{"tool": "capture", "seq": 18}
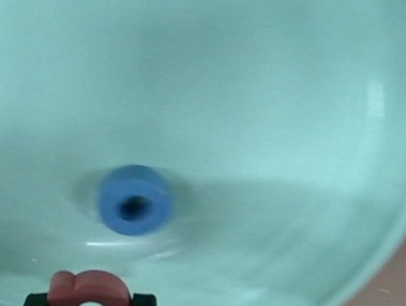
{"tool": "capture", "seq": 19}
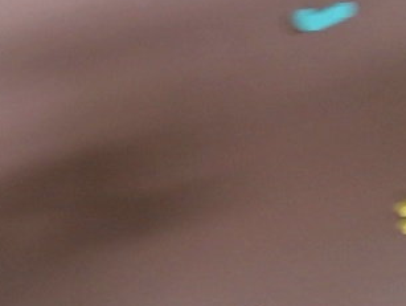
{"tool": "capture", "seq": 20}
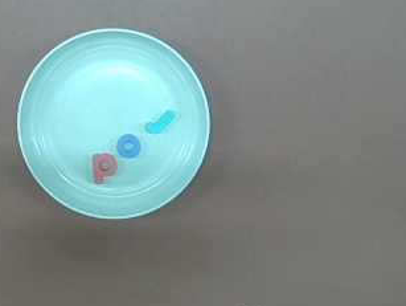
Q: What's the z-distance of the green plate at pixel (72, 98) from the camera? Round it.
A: About 21 inches from the camera.
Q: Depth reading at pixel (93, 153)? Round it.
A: It's about 21 inches away.
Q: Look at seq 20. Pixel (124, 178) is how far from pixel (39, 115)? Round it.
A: Straight line: 4 inches.
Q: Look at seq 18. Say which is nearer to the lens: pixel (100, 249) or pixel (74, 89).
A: The closer one is pixel (74, 89).
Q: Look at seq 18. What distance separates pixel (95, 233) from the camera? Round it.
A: Estimated at 7 inches.
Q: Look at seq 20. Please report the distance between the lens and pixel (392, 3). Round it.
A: The depth is 22 inches.
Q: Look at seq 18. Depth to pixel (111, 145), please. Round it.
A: Approximately 6 inches.
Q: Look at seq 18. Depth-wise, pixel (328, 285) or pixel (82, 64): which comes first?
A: The nearer one is pixel (82, 64).
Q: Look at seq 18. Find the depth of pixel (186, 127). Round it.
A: Roughly 6 inches.
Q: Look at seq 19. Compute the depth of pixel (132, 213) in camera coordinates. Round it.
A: Roughly 13 inches.
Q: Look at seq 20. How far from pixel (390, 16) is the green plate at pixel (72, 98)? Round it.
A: I get 14 inches.
